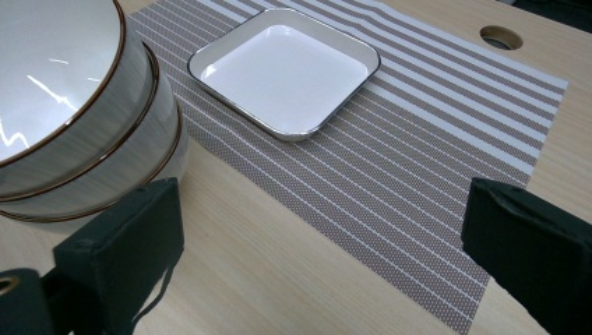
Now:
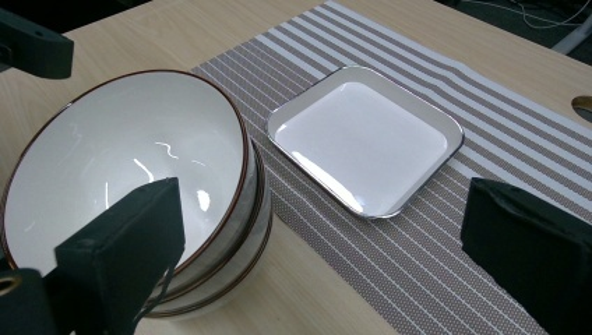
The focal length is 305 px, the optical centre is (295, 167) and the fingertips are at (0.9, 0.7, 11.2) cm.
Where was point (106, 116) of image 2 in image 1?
out of view
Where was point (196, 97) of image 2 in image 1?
[93, 13]
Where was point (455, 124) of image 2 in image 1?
[373, 54]
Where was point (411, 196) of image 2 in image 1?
[328, 115]
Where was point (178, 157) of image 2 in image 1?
[78, 74]
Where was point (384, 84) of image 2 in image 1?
[306, 23]
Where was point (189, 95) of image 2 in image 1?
[86, 12]
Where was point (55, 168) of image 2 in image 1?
out of view
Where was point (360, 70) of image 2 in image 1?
[283, 12]
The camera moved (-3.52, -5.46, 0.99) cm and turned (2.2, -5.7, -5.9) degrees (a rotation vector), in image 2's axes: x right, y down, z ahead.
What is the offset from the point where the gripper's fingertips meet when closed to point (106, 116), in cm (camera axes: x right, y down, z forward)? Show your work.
Match in image 1: out of view, so can't triangulate
Depth ≈ 17.9 cm
Right of the camera = (x − centre x) × depth ÷ focal length = (106 − 295) × 17.9 ÷ 305 = -11.1 cm
Down from the camera = (y − centre y) × depth ÷ focal length = (116 − 167) × 17.9 ÷ 305 = -3.0 cm
Offset = (right, down, depth) − fingertips = (-11.1, -3.0, 17.9) − (0.9, 0.7, 11.2) = (-12.0, -3.7, 6.7) cm
Would closing now pinch that exact spot? no
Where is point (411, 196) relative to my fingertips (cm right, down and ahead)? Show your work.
Match in image 1: (328, 115)
Lens distortion: small
Corrected for the turn = (328, 115) rotated by (-2.2, 5.7, 5.9) degrees = (363, 131)
Disparity in y = 131 − 196 = -65 px
Pixels from centre = 131 − 167 = -36 px
Depth = (focal length × move down − pixels from centre × move ahead) ÷ disparity = (305 × (-5.46) − (-36) × 0.99) ÷ (-65) = (-1665.3 − (-35.64)) ÷ (-65) = -1629.66 ÷ (-65) = 25.1 cm
Right of the camera = (x − centre x) × depth ÷ focal length = (411 − 295) × 25.1 ÷ 305 = 9.5 cm
Down from the camera = (y − centre y) × depth ÷ focal length = (196 − 167) × 25.1 ÷ 305 = 2.4 cm
Offset = (right, down, depth) − fingertips = (9.5, 2.4, 25.1) − (0.9, 0.7, 11.2) = (8.6, 1.7, 13.9) cm
Would closing now pinch that exact spot? no
